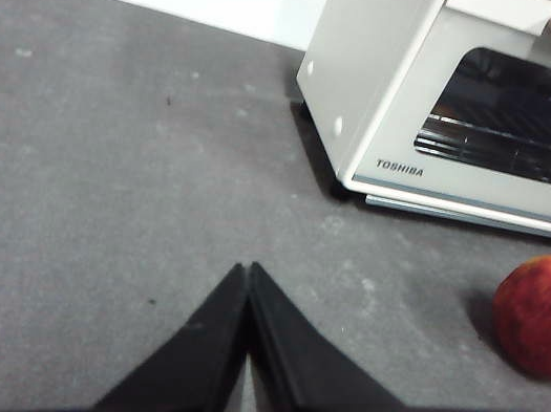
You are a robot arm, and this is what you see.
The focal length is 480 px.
What translation of the gripper, in its own frame, lands the fingertips on the apple in inches? No need to be exact. Answer: 7 inches right, 5 inches down, 5 inches forward
pointing at the oven: required horizontal and vertical move
Give it in inches. No need to be exact. Answer: 5 inches right, 0 inches up
How far to go forward till I'm level with the oven in inches? No need to be exact. Answer: 9 inches
